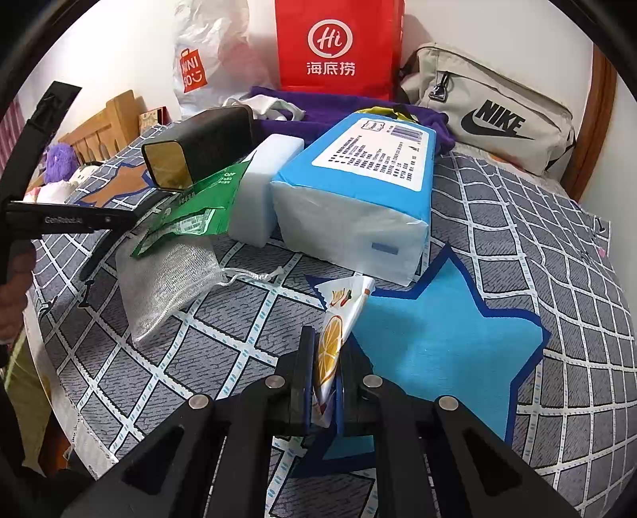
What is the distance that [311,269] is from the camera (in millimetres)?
154

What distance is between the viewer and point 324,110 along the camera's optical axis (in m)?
0.383

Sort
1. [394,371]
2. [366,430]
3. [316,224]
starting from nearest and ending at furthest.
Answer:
[366,430]
[394,371]
[316,224]

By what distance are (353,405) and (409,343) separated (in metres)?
0.065

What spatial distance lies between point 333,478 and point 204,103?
0.611 m

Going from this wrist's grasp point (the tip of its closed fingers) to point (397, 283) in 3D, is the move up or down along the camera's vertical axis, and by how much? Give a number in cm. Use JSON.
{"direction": "up", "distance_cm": 2.9}

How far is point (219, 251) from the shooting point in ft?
0.539

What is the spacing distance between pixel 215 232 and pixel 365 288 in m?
0.071

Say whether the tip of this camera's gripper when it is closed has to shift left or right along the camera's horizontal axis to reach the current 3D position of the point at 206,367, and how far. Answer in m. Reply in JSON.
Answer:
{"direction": "left", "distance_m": 0.064}

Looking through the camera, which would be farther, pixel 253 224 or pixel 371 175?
pixel 253 224

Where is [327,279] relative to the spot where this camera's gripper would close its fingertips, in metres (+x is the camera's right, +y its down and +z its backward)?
(0.001, -0.031, -0.020)

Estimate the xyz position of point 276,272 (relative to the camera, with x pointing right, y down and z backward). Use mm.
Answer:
(-29, 1, -151)

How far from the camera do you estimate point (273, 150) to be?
6.20 inches

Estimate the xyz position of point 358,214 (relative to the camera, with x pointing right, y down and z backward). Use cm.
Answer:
(1.8, -2.9, -12.0)

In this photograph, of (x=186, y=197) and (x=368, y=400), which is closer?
(x=368, y=400)

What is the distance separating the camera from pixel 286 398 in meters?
0.071

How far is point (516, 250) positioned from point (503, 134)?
11.66 inches

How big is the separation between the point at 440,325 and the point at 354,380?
7.6 cm

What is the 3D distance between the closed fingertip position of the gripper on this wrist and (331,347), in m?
0.038

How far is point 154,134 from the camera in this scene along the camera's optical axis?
0.384 m

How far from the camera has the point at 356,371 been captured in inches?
3.22

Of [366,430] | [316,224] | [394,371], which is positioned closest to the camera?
[366,430]

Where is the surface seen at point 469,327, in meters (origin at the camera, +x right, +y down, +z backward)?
(0.086, 0.033, -0.124)

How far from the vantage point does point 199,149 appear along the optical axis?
0.200 meters

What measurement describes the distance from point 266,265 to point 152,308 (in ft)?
0.274

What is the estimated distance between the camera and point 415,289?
0.144 m

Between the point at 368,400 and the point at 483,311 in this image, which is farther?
the point at 483,311
